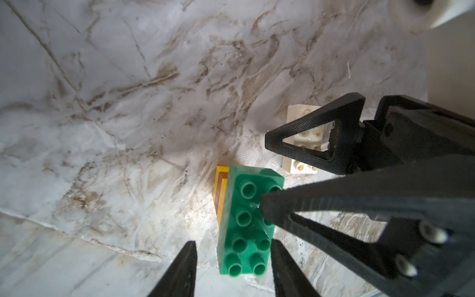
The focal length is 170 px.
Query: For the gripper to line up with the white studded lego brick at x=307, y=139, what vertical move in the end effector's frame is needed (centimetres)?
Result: In the end effector frame, the vertical misalignment between the approach axis and the white studded lego brick at x=307, y=139 is 2.2 cm up.
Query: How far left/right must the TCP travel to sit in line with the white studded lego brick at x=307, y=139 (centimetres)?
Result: The left/right displacement of the white studded lego brick at x=307, y=139 relative to the tool tip is 7.6 cm to the right.
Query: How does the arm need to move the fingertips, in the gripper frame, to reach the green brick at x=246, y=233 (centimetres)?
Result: To bring the fingertips to the green brick at x=246, y=233, the gripper must move 0.7 cm to the right, 0.2 cm up and 0.8 cm forward.
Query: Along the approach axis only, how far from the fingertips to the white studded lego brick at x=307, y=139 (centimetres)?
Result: Looking down the gripper's axis, the fingertips are behind the white studded lego brick at x=307, y=139 by 9.9 cm.
